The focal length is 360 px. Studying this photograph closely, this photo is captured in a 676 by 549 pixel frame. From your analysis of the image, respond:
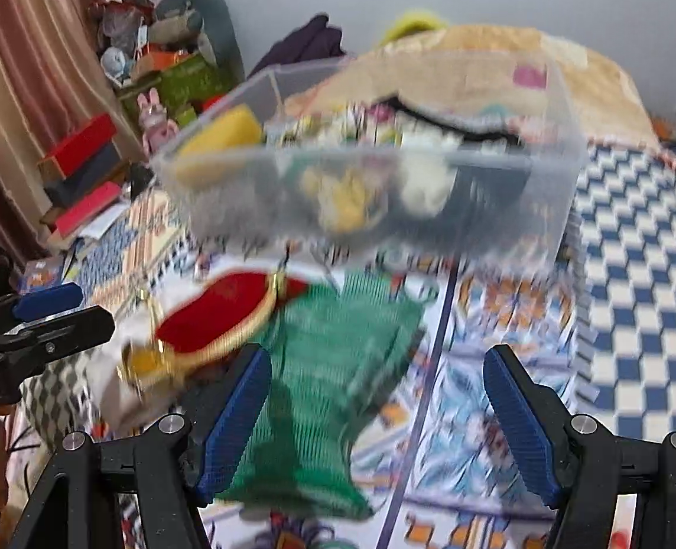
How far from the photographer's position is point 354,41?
1.401 meters

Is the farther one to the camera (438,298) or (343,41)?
(343,41)

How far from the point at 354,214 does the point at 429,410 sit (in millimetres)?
102

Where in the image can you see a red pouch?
(220, 318)

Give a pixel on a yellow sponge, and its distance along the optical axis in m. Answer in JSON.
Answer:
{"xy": [226, 132], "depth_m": 0.211}

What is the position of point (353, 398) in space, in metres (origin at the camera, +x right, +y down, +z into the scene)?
(0.005, 0.045, 0.129)

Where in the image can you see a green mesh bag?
(327, 377)

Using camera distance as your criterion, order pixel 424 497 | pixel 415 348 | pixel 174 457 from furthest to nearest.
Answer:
pixel 415 348, pixel 424 497, pixel 174 457

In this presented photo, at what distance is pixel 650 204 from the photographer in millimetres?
175

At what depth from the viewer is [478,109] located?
25.2 cm

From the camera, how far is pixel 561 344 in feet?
0.469

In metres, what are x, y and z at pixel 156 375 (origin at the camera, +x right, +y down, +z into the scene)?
(-0.077, 0.042, 0.136)

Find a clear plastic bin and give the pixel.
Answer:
(557, 153)

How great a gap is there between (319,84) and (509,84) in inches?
6.35

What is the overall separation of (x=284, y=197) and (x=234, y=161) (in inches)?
1.33

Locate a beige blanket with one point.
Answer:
(504, 46)

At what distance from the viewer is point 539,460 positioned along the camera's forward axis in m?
0.066

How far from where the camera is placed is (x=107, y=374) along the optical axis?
0.167 m

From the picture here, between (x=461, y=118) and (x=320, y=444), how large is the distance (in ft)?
0.841

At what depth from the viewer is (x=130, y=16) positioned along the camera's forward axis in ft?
4.420

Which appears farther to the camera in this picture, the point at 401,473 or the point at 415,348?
the point at 415,348

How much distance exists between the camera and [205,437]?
0.239 ft
